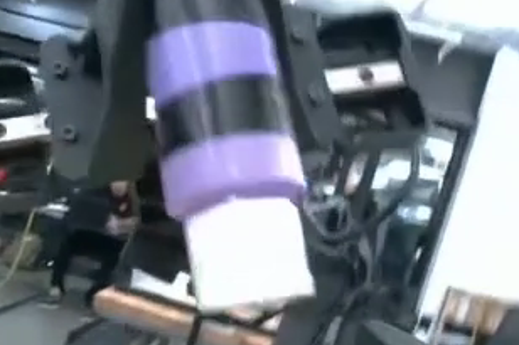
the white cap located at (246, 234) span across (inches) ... 1
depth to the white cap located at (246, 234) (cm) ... 12
